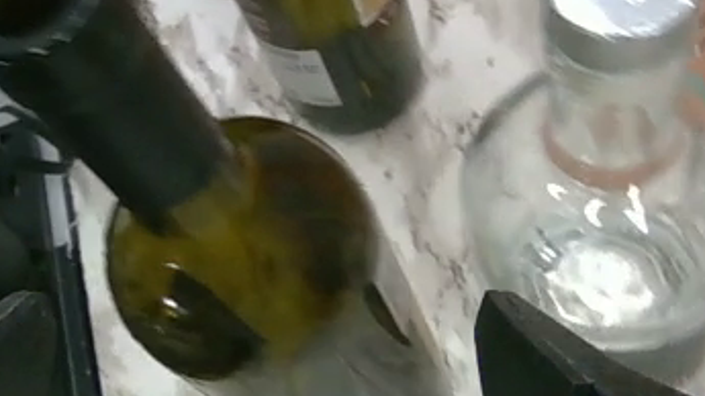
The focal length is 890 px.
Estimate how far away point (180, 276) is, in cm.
20.8
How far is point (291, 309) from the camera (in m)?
0.216
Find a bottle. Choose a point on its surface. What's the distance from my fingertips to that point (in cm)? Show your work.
Where the fingertips would meet: pixel (267, 310), depth: about 14.9 cm
Bottle: pixel (254, 274), depth: about 20.9 cm
Ahead = object depth - fingertip depth = 20.9 - 14.9 = 6.0 cm
Right of the fingertips: about -0.5 cm
Down from the fingertips: about -0.1 cm
Total distance = sqrt(ahead^2 + right^2 + down^2) = sqrt(6.0^2 + (-0.5)^2 + (-0.1)^2) = 6.0 cm
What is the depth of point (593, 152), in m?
0.226
